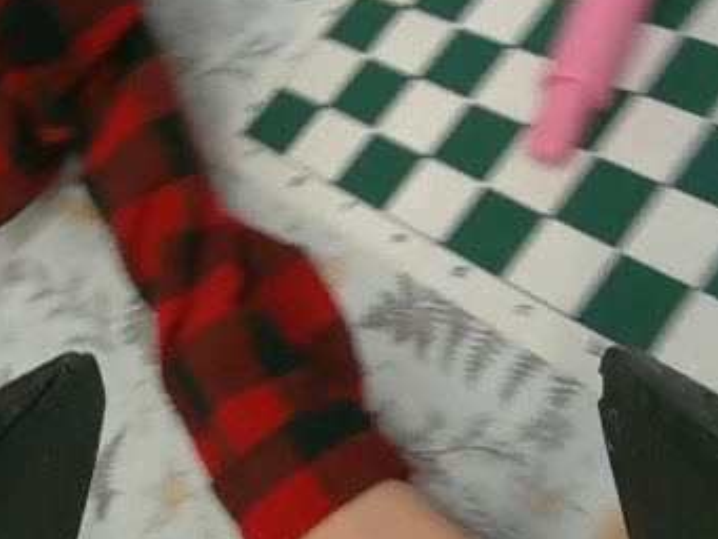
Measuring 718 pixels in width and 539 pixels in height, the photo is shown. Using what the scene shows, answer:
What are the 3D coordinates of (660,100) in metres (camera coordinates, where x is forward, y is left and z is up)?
(0.422, -0.140, 0.079)

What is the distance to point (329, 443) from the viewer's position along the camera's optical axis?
36.0cm

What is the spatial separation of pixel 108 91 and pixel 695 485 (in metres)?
0.447

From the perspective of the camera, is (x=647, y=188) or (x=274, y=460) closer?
(x=274, y=460)

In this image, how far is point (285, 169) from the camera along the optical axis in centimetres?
49.1

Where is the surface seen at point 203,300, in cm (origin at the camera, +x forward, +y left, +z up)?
(41.0, 7.0, -1.4)

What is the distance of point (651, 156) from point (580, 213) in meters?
0.041

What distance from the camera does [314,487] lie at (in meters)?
0.351

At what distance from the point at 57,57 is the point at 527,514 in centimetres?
32.0

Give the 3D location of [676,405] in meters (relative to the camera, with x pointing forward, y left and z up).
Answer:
(0.115, -0.040, -0.017)

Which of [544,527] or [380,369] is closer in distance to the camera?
[544,527]

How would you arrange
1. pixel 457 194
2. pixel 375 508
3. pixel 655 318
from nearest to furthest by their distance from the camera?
pixel 375 508, pixel 655 318, pixel 457 194

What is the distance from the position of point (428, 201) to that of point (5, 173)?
0.779 feet

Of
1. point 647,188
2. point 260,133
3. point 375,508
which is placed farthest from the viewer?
point 260,133

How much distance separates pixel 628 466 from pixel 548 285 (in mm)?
271

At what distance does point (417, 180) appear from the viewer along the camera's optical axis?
1.491 feet

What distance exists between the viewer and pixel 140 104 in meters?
0.472

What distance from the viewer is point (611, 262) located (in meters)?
0.396

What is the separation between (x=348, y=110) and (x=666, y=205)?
0.586 ft

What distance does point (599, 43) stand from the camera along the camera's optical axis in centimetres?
41.4

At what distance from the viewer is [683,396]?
11.7 centimetres

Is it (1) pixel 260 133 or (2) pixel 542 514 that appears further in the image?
(1) pixel 260 133

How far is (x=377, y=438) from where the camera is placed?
1.205ft
